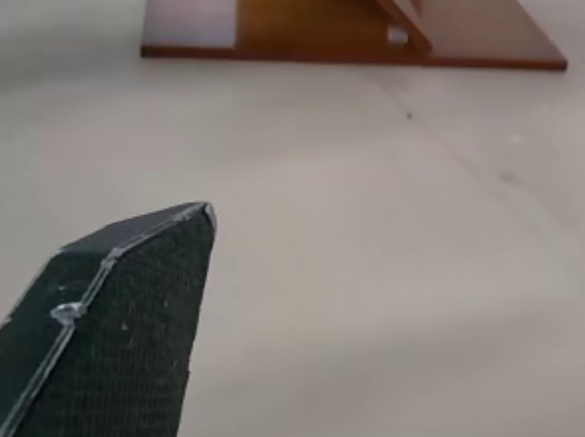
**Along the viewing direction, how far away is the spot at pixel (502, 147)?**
43.6 cm.

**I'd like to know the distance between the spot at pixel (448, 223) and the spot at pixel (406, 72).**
16.2 cm.

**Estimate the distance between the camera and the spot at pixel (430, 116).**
46.2 cm.

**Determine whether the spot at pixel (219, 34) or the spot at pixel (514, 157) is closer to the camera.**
The spot at pixel (514, 157).

